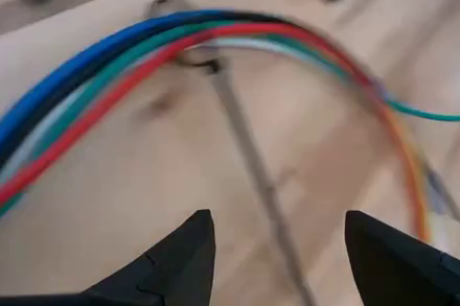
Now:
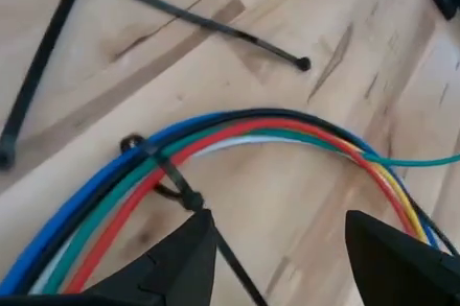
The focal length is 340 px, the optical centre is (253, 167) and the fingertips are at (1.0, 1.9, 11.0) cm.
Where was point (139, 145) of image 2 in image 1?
[169, 16]
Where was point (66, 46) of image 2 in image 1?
out of view
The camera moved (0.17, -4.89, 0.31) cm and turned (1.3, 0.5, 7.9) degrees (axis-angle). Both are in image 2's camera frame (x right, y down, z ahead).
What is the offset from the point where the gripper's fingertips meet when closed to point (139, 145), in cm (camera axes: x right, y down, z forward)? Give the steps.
Match in image 1: (169, 16)
Lens distortion: small
Corrected for the turn = (169, 16) rotated by (-1.3, -0.5, -7.9) degrees = (147, 38)
Disparity in y = 38 - 145 = -107 px
Pixels from centre = 38 - 167 = -129 px
Depth = (focal length * move down - pixels from centre * move ahead) / disparity = (340 * (-4.89) - (-129) * 0.31) / (-107) = (-1662.6 - (-39.99)) / (-107) = -1622.61 / (-107) = 15.2 cm
Right of the camera = (x - centre x) * depth / focal length = (139 - 253) * 15.2 / 340 = -5.1 cm
Down from the camera = (y - centre y) * depth / focal length = (145 - 167) * 15.2 / 340 = -1.0 cm
Offset = (right, down, depth) - fingertips = (-5.1, -1.0, 15.2) - (1.0, 1.9, 11.0) = (-6.1, -2.9, 4.2) cm
Between the fingers? no
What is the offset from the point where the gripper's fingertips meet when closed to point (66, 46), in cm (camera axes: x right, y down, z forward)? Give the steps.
Match in image 1: out of view, so can't triangulate
Estimated depth ≈ 14.3 cm
Right of the camera ≈ -8.0 cm
Down from the camera ≈ -5.2 cm
Offset = (right, down, depth) - fingertips = (-8.0, -5.2, 14.3) - (1.0, 1.9, 11.0) = (-9.0, -7.1, 3.3) cm
Between the fingers? no
